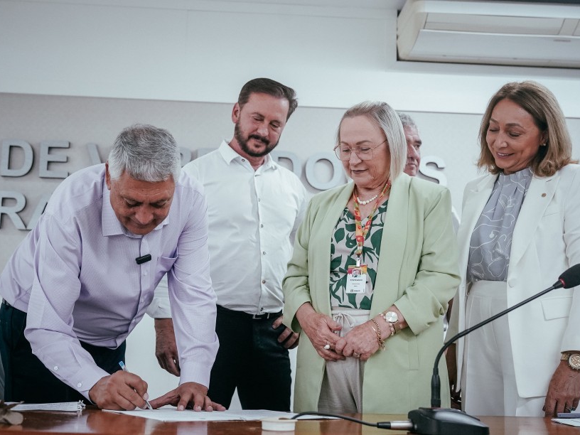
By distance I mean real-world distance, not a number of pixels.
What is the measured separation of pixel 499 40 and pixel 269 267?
2.42 m

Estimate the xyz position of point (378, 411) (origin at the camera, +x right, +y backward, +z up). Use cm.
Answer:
(27, -201, -58)

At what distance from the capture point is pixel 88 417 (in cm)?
154

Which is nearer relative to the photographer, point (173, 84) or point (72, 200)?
point (72, 200)

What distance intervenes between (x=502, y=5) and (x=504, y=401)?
2.82 metres

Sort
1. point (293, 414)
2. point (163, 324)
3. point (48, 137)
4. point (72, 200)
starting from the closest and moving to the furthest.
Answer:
1. point (293, 414)
2. point (72, 200)
3. point (163, 324)
4. point (48, 137)

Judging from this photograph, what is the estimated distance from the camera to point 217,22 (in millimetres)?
4529

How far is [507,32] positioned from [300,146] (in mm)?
1525

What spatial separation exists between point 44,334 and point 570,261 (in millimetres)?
1722

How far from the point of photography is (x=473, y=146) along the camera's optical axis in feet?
14.7

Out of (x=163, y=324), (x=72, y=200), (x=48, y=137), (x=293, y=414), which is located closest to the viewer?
(x=293, y=414)

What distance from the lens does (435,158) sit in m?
4.44

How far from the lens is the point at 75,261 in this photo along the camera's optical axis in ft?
6.75

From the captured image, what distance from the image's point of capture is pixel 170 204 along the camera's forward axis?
2.10 metres

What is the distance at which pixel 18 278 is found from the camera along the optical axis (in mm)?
2293

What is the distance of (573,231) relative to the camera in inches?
90.0

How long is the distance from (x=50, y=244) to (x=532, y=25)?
11.4 ft

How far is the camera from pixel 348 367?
2.12 meters

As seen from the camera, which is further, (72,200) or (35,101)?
(35,101)

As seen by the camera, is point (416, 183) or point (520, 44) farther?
point (520, 44)

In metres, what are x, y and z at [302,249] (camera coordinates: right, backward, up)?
(0.04, -2.41, -0.11)

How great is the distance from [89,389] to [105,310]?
1.38ft

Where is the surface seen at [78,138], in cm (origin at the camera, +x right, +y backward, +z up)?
(-139, -436, 52)
